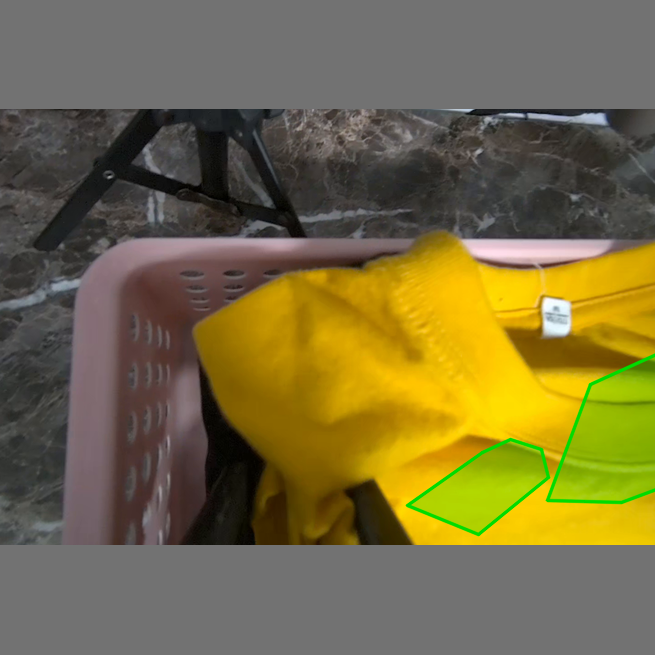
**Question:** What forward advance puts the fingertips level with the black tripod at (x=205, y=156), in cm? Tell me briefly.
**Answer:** That'd be 9.7 centimeters.

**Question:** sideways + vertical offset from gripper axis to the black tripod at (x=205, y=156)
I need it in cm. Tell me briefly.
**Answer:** Shift 4.3 centimeters left and 8.1 centimeters up.

